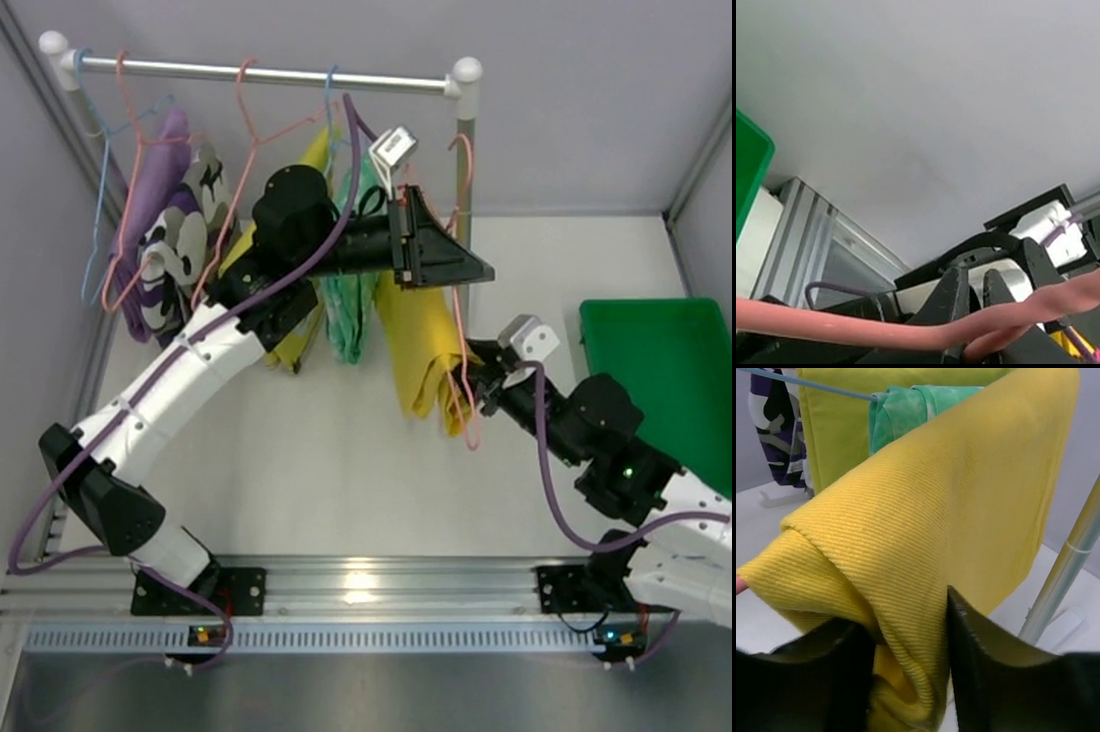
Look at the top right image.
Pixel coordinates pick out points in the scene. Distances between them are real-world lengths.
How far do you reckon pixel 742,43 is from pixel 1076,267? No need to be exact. 19in
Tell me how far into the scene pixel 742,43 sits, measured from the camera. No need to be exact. 27in
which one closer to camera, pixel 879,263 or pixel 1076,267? Pixel 1076,267
